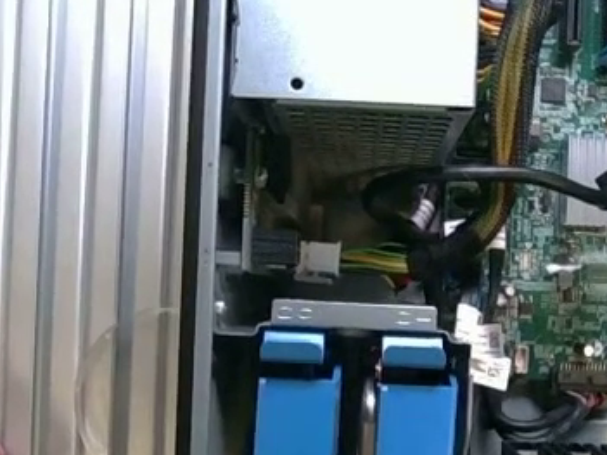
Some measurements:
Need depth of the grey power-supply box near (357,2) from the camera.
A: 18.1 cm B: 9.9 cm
A: 18.1 cm
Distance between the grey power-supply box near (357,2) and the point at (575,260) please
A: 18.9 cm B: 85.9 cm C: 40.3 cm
A: 18.9 cm
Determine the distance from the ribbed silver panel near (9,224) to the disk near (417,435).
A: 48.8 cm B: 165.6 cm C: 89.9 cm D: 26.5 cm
D: 26.5 cm
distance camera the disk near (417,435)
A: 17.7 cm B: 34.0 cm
A: 17.7 cm
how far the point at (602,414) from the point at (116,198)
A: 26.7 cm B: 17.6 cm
A: 26.7 cm
